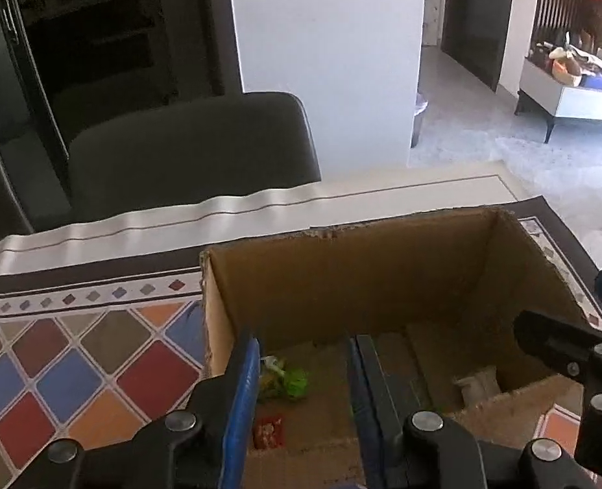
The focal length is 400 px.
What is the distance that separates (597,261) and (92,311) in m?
1.755

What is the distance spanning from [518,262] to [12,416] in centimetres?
51.2

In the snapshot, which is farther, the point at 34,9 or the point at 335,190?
the point at 34,9

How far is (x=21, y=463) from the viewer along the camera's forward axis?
0.922 ft

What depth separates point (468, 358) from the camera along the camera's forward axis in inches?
13.56

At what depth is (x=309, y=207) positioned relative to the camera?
525 millimetres

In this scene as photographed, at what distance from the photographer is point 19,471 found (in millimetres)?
275

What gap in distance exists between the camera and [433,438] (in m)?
0.071

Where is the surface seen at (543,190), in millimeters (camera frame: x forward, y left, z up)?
(1665, -1171, 260)

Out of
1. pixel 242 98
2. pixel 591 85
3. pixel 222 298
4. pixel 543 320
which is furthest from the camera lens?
pixel 591 85

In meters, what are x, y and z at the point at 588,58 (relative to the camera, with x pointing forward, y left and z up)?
(1.639, -1.625, 1.054)

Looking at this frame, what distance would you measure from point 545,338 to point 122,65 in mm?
3275

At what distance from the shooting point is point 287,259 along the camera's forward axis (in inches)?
11.06

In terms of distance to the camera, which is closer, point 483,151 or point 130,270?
point 130,270

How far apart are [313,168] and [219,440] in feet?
1.724

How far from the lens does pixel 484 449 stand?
7.1cm

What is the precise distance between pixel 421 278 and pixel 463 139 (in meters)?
1.929

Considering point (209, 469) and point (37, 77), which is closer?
point (209, 469)

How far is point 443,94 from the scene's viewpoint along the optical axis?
2.379 m

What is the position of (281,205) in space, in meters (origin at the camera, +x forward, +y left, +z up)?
(0.531, 0.026, 0.052)

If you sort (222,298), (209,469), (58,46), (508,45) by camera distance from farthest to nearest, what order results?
(58,46), (508,45), (222,298), (209,469)

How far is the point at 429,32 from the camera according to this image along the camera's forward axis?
2975 mm

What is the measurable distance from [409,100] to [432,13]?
87.56 inches
